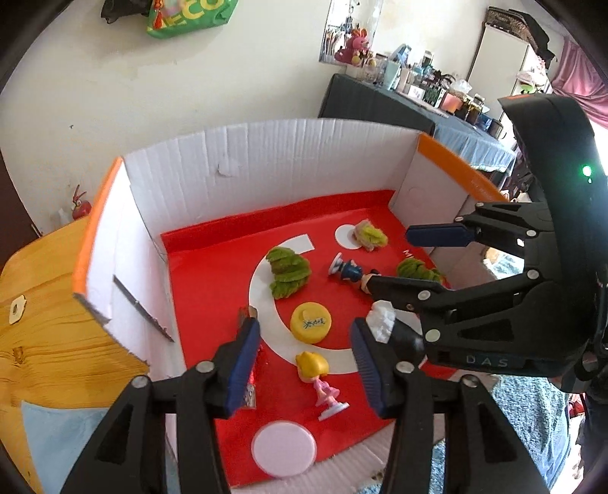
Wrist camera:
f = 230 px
the surface at (354,285) depth estimate ... 20.3 centimeters
range to the surface at (471,285) ... 19.6 centimeters
the surface at (317,431) to the surface at (362,189) dist ... 23.0 centimeters
the surface at (362,189) camera range ... 23.9 centimeters
the surface at (257,92) depth estimate ... 86.7 centimeters
the surface at (234,219) camera distance ... 19.8 centimeters
